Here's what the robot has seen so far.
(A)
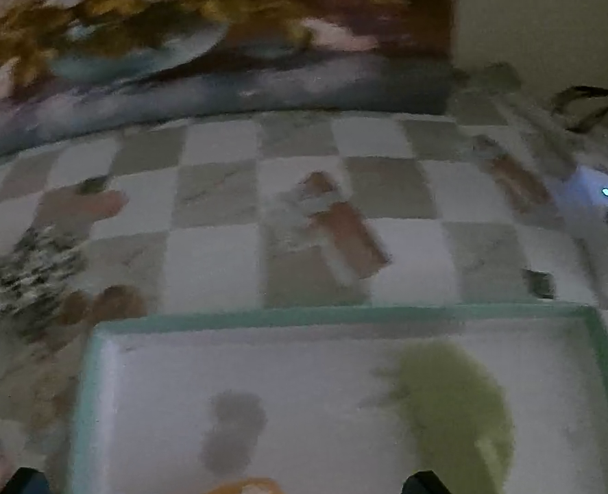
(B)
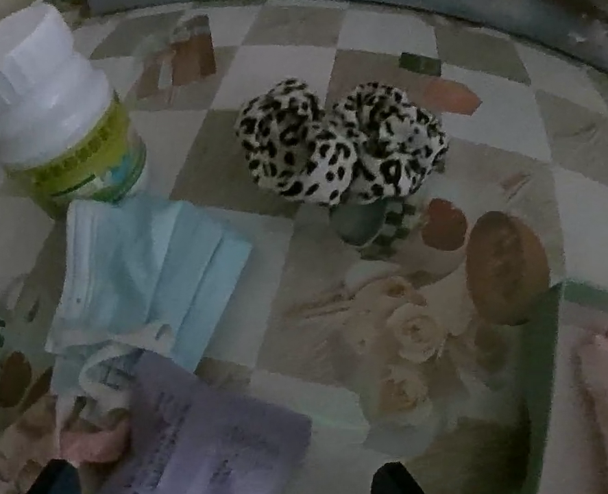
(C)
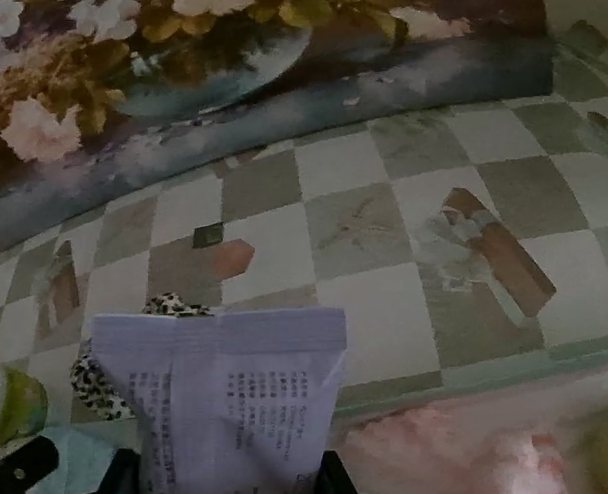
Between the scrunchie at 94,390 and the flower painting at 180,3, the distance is 11.2 in.
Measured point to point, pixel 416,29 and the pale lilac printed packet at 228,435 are 12.5 in apart.
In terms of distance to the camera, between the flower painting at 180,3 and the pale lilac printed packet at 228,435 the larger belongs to the flower painting.
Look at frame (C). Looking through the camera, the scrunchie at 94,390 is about 8.6 in away.
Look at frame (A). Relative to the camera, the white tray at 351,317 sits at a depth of 8.6 in.
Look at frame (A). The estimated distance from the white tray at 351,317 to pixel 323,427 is 2.3 in.
